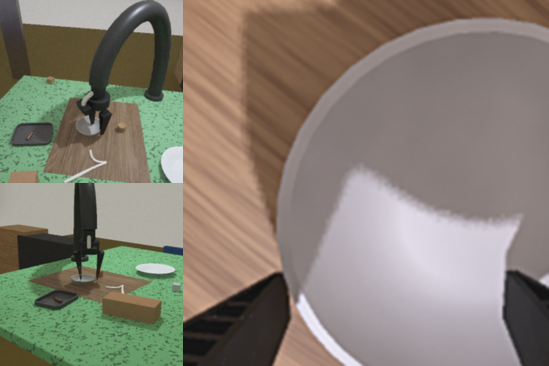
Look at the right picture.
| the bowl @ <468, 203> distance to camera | 12 cm |
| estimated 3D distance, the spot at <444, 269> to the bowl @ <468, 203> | 2 cm |
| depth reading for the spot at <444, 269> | 13 cm |
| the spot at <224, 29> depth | 12 cm |
